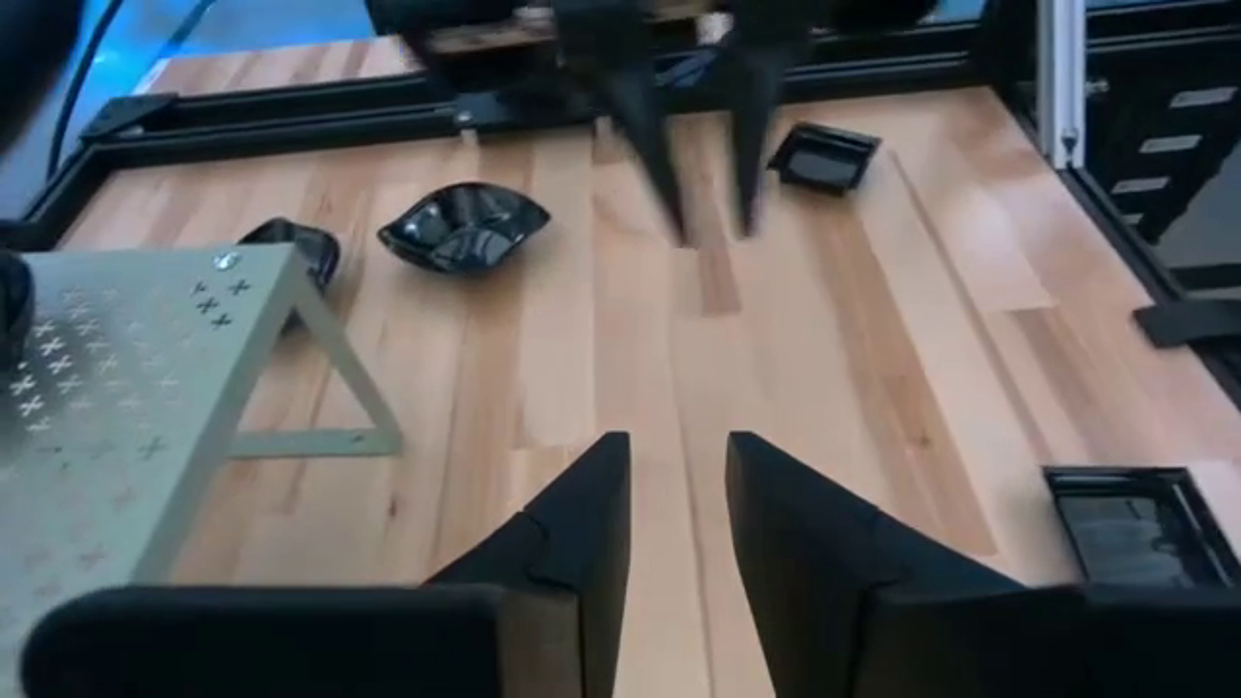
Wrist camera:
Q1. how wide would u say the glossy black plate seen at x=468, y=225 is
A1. About 3.1 inches

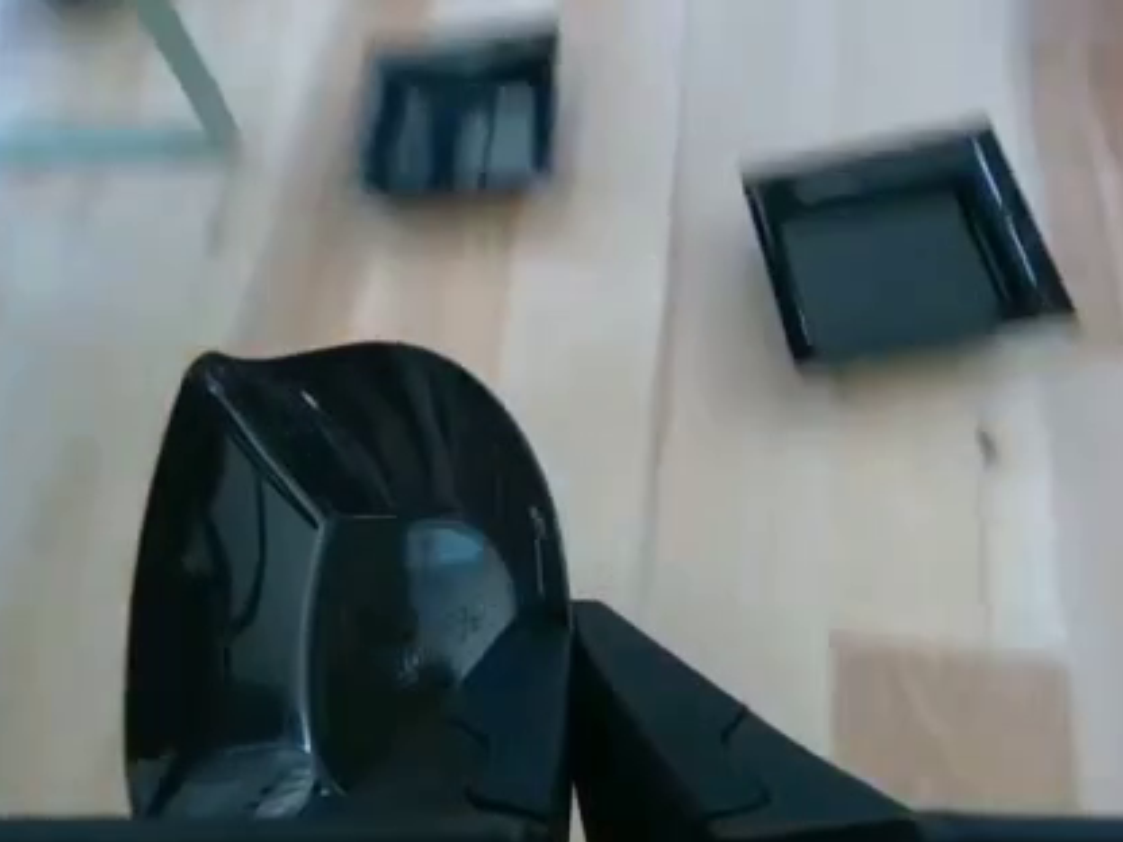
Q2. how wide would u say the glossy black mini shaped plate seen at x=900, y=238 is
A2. About 2.5 inches

